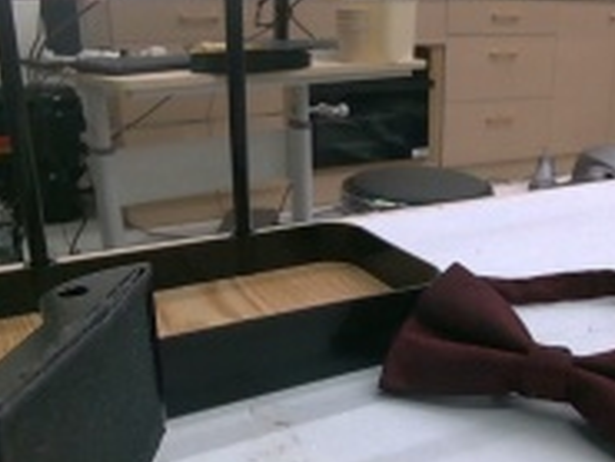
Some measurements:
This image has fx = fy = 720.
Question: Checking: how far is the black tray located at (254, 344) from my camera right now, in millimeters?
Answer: Its depth is about 255 mm.

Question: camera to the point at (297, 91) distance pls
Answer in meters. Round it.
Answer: Close to 2.06 m.

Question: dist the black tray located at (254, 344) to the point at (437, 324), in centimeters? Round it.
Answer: Best guess: 7 cm.

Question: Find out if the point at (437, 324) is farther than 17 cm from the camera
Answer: yes

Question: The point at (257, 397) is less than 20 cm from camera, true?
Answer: no

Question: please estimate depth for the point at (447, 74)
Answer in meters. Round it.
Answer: It's 2.95 m away.

